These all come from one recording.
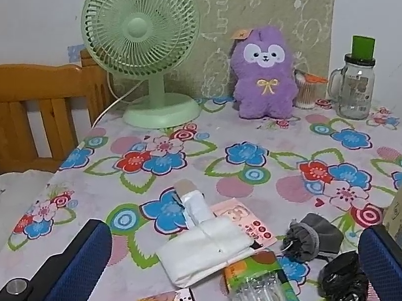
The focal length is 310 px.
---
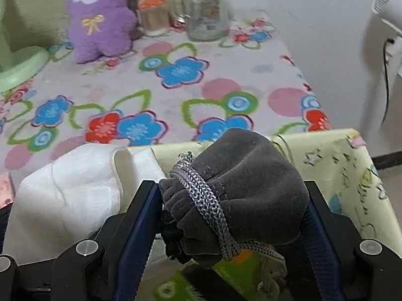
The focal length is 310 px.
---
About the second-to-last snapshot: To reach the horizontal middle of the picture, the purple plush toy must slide left.
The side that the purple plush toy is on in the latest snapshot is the left.
